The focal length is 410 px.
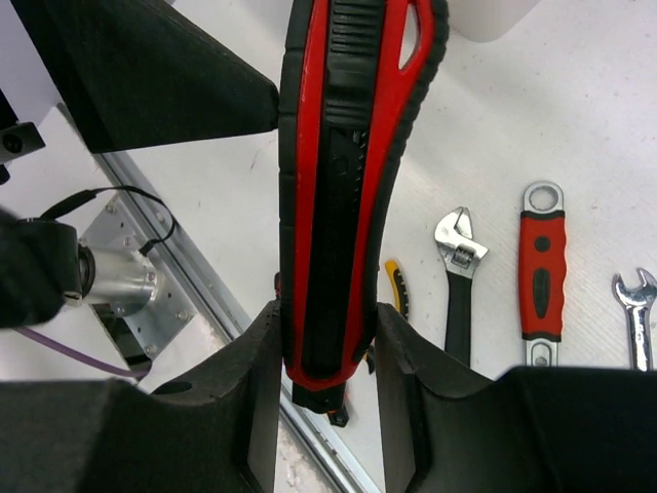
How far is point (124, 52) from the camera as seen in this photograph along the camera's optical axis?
0.118 metres

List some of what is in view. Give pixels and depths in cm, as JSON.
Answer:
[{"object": "handle", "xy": [349, 154], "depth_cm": 10.8}]

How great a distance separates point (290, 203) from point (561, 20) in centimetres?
37.4

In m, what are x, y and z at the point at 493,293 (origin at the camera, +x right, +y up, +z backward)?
(0.139, -0.038, -0.350)

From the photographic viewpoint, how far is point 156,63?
0.117 m

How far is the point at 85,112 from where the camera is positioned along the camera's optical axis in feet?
0.437

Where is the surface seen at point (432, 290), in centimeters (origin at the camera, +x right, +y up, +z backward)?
(9.1, -3.7, -36.9)

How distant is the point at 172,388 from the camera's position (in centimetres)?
7.3

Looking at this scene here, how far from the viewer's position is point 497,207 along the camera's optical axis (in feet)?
1.170

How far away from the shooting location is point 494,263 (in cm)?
35.2

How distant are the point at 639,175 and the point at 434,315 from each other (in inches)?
7.89

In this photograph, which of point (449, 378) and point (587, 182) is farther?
point (587, 182)

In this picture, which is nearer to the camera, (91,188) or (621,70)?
(621,70)

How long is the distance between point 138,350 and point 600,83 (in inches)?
21.28

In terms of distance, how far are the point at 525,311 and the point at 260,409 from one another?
0.296 meters

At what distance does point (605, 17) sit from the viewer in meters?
0.342

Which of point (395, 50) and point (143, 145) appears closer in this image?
point (395, 50)

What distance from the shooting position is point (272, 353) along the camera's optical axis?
0.110 meters
